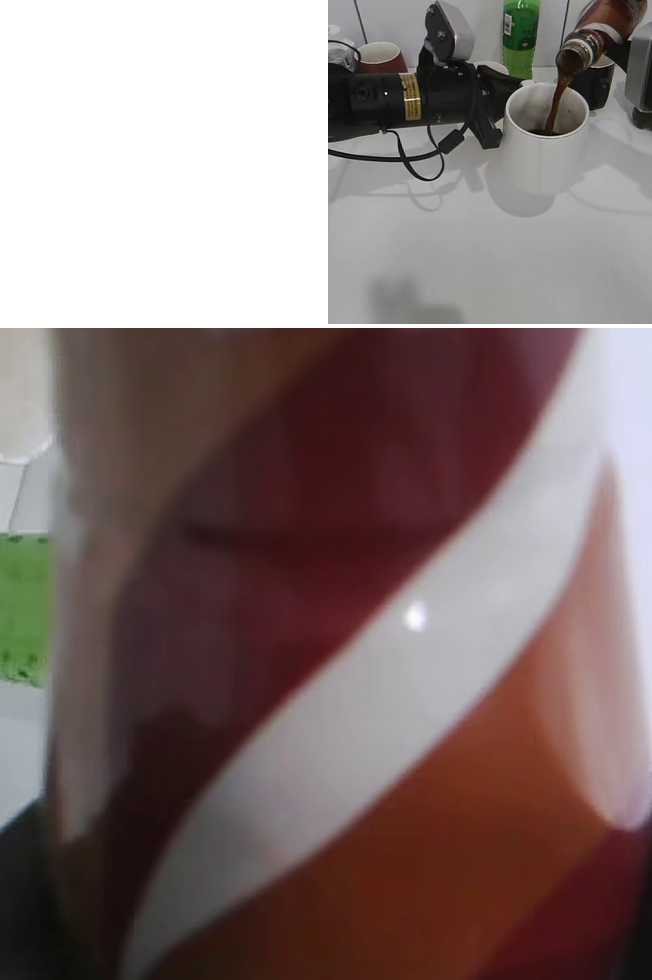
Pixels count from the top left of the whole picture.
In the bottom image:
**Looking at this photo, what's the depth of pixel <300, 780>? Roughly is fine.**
7 cm

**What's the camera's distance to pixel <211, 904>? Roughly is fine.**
7 cm

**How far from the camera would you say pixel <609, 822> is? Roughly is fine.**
8 cm

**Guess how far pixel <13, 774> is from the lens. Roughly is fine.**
43 cm

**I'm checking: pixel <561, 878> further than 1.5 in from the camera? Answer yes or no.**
yes

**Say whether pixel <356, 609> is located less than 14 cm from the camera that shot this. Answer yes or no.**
yes

